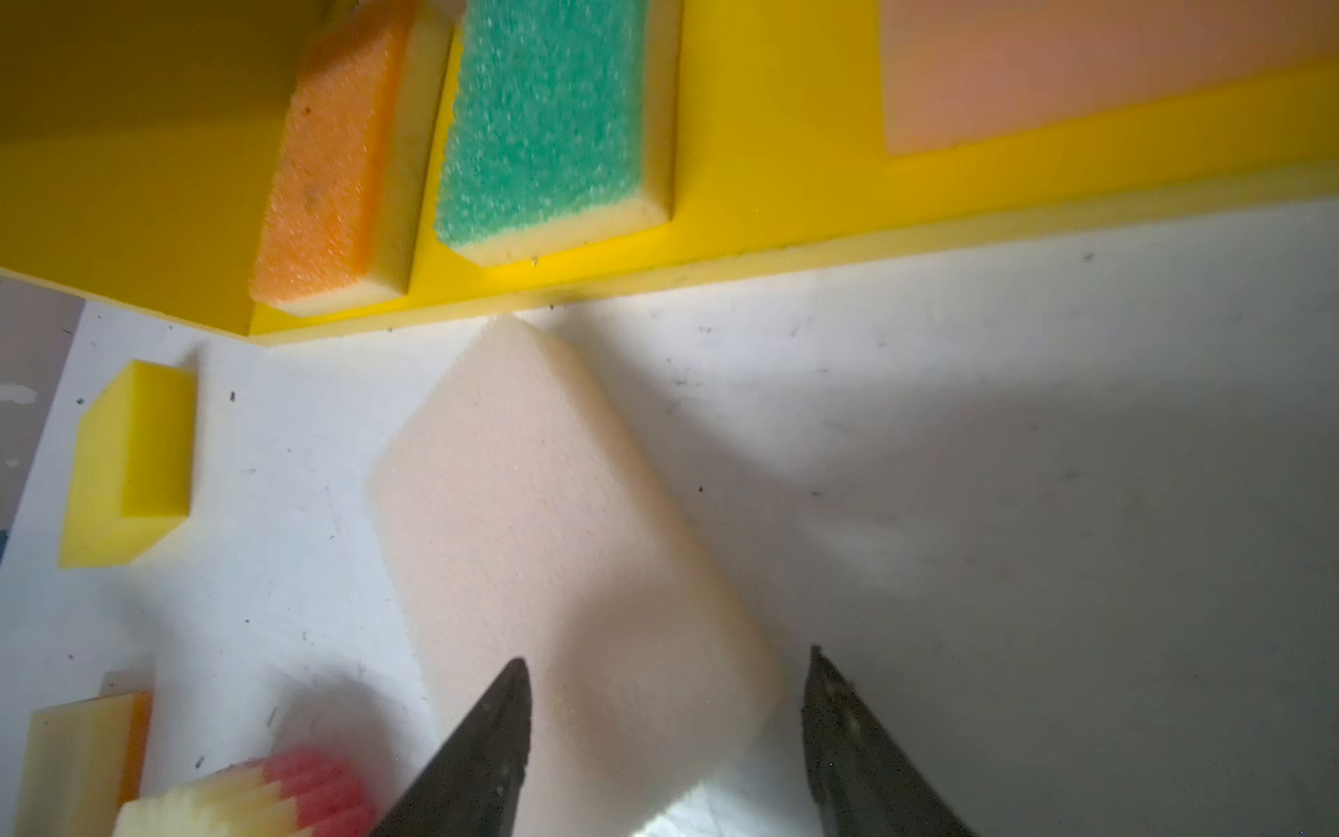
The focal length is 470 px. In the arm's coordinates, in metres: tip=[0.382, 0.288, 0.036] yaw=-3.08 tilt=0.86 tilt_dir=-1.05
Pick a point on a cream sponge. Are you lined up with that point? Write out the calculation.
Cream sponge: pixel (550, 522)
Where the gripper would land if it went straight down: (662, 680)
Error right in the picture ≈ -0.027 m
Error up in the picture ≈ 0.030 m
Picture right, in the arm's axes = (cos(yaw), sin(yaw)) = (cos(-3.08), sin(-3.08)) = (-0.998, -0.062)
Picture up, in the arm's axes = (-sin(yaw), cos(yaw)) = (0.062, -0.998)
Move = error right × picture right + error up × picture up = -0.027 × (-0.998, -0.062) + 0.030 × (0.062, -0.998) = (0.029, -0.028) m
New position = tip + move = (0.382, 0.288) + (0.029, -0.028) = (0.411, 0.260) m
Distance to move = √(0.029² + (-0.028)²) = 0.040 m
Lined up (within 0.02 m)? 0.040 ≥ 0.02, so no
